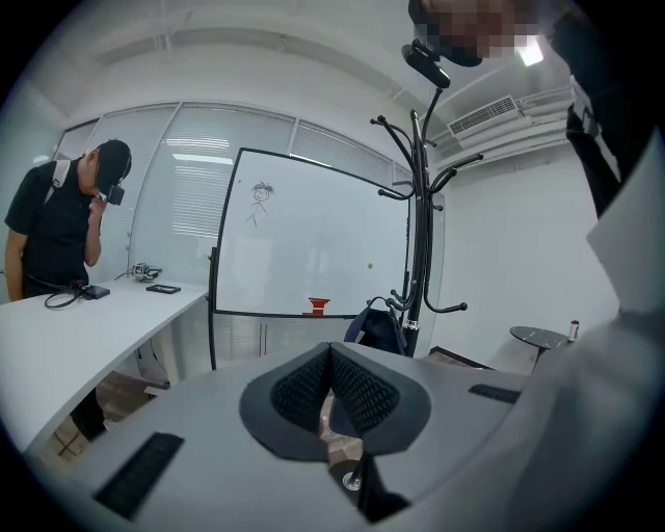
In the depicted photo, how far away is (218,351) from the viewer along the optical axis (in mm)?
923

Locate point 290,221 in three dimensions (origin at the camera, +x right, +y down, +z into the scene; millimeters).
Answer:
(-202, -223, 774)

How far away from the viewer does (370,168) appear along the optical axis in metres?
1.341

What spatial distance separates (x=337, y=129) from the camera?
1.187 metres

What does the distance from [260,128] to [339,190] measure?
2.918 ft

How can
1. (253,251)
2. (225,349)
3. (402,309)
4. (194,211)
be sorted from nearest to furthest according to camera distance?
(402,309) → (253,251) → (194,211) → (225,349)

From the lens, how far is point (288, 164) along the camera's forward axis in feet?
2.471

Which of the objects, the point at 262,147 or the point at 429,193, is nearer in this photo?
the point at 429,193

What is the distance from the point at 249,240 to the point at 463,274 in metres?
2.354

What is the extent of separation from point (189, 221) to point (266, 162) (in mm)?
636

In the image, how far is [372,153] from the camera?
1.343m

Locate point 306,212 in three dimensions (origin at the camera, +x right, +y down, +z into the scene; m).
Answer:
(-0.126, -0.280, 0.799)

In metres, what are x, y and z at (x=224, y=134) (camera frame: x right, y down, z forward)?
(-0.788, -0.985, 0.837)

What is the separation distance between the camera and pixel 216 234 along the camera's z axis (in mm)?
878

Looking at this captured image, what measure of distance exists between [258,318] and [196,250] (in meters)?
0.620

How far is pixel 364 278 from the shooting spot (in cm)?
93.3

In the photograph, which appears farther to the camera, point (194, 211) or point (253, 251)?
point (194, 211)

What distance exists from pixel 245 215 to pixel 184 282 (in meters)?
0.641

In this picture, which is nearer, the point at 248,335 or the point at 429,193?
the point at 429,193

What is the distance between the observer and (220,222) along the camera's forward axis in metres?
0.658

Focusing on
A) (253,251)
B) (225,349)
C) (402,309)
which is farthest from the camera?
(225,349)

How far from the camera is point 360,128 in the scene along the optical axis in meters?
1.277

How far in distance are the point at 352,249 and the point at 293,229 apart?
13.93 inches
